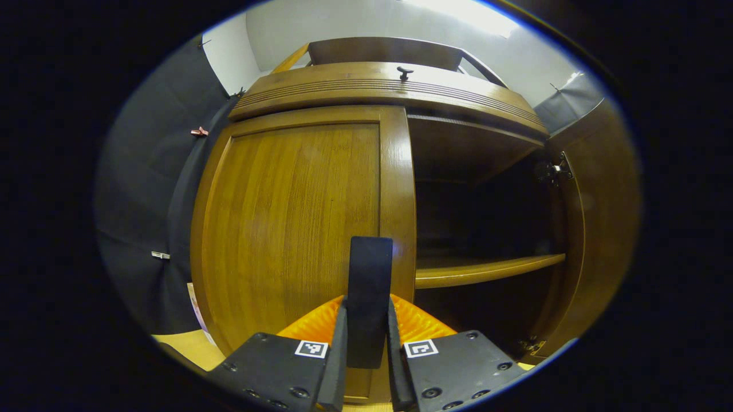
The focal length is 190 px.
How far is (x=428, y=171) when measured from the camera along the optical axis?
16.78 inches

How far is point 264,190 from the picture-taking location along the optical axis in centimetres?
17.9

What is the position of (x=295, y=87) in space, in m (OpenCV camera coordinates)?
(-0.110, -0.215, 0.213)

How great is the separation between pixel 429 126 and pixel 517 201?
27.2 cm

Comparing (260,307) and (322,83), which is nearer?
(260,307)

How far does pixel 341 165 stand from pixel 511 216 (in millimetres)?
382

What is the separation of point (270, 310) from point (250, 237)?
93 millimetres

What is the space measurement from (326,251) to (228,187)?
15.6 cm

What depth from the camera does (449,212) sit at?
0.509 metres

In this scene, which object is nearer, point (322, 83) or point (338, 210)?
point (338, 210)

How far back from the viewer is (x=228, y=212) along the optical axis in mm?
173

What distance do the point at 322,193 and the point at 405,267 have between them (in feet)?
0.364

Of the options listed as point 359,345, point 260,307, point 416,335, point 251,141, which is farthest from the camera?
point 251,141

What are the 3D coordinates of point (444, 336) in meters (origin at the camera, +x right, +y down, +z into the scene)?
(0.042, 0.077, 0.067)

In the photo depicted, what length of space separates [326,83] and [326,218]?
231 mm

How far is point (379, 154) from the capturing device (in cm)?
18.1

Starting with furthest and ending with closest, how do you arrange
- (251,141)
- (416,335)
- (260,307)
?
(251,141) > (260,307) > (416,335)

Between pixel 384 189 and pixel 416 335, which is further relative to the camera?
pixel 384 189

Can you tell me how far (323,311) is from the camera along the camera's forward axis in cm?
11.0

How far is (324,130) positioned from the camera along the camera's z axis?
0.194 meters

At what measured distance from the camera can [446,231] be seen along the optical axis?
0.498m

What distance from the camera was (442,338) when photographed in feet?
0.216

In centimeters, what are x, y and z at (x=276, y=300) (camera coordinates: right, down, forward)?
(-9.0, 10.7, 15.0)
